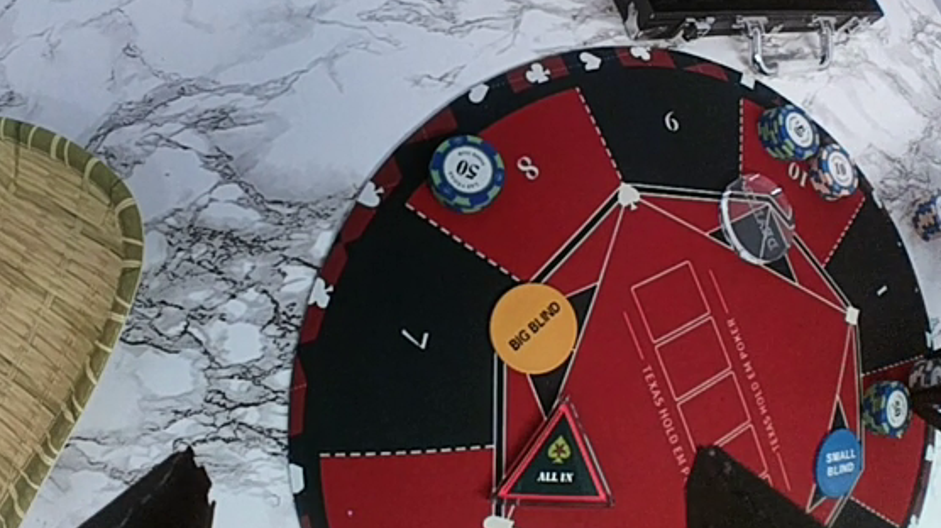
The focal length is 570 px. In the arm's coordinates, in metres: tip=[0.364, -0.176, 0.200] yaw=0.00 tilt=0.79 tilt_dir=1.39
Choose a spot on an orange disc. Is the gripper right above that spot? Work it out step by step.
Orange disc: at (533, 320)
Spot straight below the gripper: (380, 425)
Gap right in the image ≈ 0.081 m
Gap up in the image ≈ 0.053 m
Image right, in the arm's axes = (cos(yaw), sin(yaw)) = (cos(0.00), sin(0.00)) = (1.000, 0.000)
Image up, in the arm's axes = (-sin(yaw), cos(yaw)) = (0.000, 1.000)
Move = gap right * image right + gap up * image up = 0.081 * (1.000, 0.000) + 0.053 * (0.000, 1.000) = (0.081, 0.053) m
Goal = tip + move = (0.364, -0.176) + (0.081, 0.053) = (0.445, -0.123) m
Length of the move = sqrt(0.081^2 + 0.053^2) = 0.097 m
Lined up (within 0.02 m)? 0.097 >= 0.02, so no
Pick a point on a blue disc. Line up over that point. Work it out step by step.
Blue disc: at (838, 469)
Spot straight below the gripper: (380, 425)
Gap right in the image ≈ 0.301 m
Gap up in the image ≈ -0.065 m
Image right, in the arm's axes = (cos(yaw), sin(yaw)) = (cos(0.00), sin(0.00)) = (1.000, 0.000)
Image up, in the arm's axes = (-sin(yaw), cos(yaw)) = (0.000, 1.000)
Move = gap right * image right + gap up * image up = 0.301 * (1.000, 0.000) + (-0.065) * (0.000, 1.000) = (0.301, -0.065) m
Goal = tip + move = (0.364, -0.176) + (0.301, -0.065) = (0.665, -0.241) m
Length of the move = sqrt(0.301^2 + (-0.065)^2) = 0.308 m
Lined up before moving (within 0.02 m)? 0.308 >= 0.02, so no
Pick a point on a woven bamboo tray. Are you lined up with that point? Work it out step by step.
Woven bamboo tray: at (17, 232)
Spot straight below the gripper: (380, 425)
Gap right in the image ≈ -0.210 m
Gap up in the image ≈ 0.089 m
Image right, in the arm's axes = (cos(yaw), sin(yaw)) = (cos(0.00), sin(0.00)) = (1.000, 0.000)
Image up, in the arm's axes = (-sin(yaw), cos(yaw)) = (0.000, 1.000)
Move = gap right * image right + gap up * image up = -0.210 * (1.000, 0.000) + 0.089 * (0.000, 1.000) = (-0.210, 0.089) m
Goal = tip + move = (0.364, -0.176) + (-0.210, 0.089) = (0.154, -0.087) m
Length of the move = sqrt((-0.210)^2 + 0.089^2) = 0.228 m
Lined up (within 0.02 m)? 0.228 >= 0.02, so no
